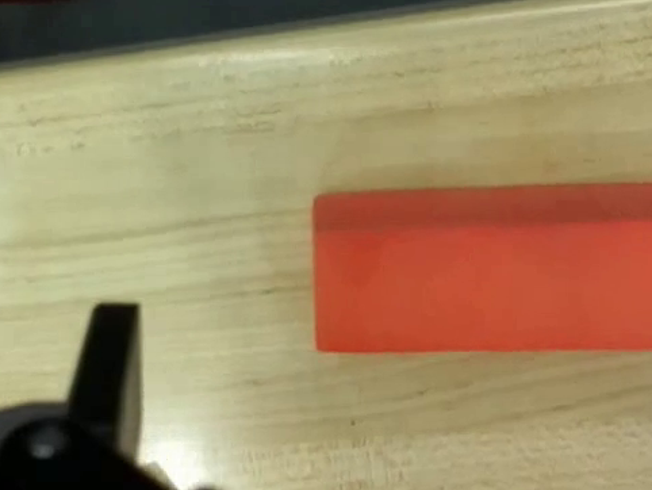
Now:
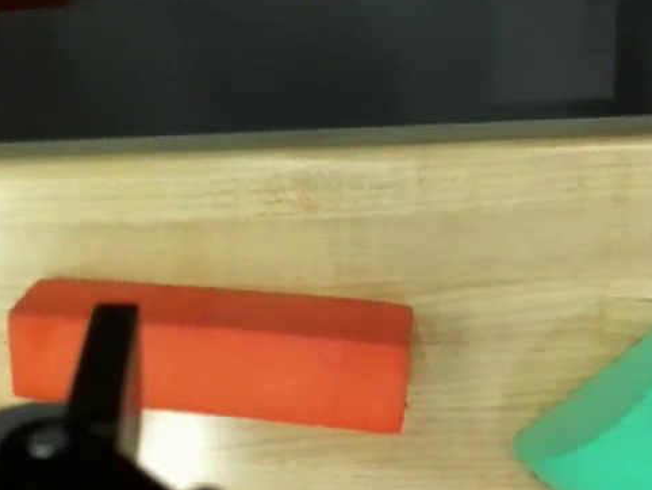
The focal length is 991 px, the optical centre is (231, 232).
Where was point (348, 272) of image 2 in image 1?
out of view
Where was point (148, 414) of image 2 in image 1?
[457, 373]
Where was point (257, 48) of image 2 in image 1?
hidden
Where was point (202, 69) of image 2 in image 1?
hidden
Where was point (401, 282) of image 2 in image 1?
out of view
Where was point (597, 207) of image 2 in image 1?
out of view
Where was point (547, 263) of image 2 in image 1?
out of view
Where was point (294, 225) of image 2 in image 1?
out of view
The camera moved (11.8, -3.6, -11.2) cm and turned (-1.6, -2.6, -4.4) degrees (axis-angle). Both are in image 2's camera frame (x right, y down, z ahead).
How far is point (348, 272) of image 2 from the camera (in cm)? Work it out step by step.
Match in image 1: out of view, so can't triangulate
Depth by eye ≈ 38.4 cm
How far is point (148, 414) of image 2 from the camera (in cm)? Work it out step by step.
Match in image 1: (457, 373)
Lens distortion: small
With the camera's turn undone = (457, 373) rotated by (1.6, 2.6, 4.4) degrees = (493, 365)
Disparity in x = 493 - 148 = 345 px
Pixels from centre = 493 - 231 = 262 px
Depth = (focal length * move right - pixels from centre * move ahead) / disparity = (991 * 11.8 - 262 * (-11.2)) / 345 = (11693.8 - (-2934.4)) / 345 = 14628.2 / 345 = 42.4 cm
